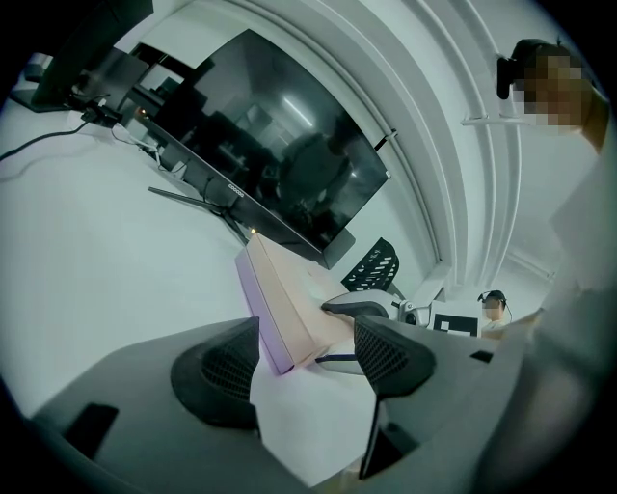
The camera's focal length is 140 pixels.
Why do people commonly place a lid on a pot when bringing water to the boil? A lid traps heat, so the water boils sooner.
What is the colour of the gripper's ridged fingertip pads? Black
in the picture how much farther away the point at (266, 182) is than the point at (242, 282)
A rough figure will do. 0.10 m, approximately.
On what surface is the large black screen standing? On the white tabletop
Distance from the point at (280, 154) to the point at (280, 289)? A rough figure will do. Estimated: 0.31 m.
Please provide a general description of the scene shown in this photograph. The wide-angle view shows a white tabletop in an indoor room, with the dark jaws of a gripper in the foreground and a pale pink and purple object between or just beyond them. A large black screen stands on the table, and other equipment and cables are visible at the upper left. Two people with blurred faces and dark headgear appear on the right side.
depth of the point at (332, 280)
A rough figure will do. It's roughly 0.40 m from the lens.
What's the camera depth reading for the point at (280, 154)? A rough figure will do. I'd estimate 0.31 m.
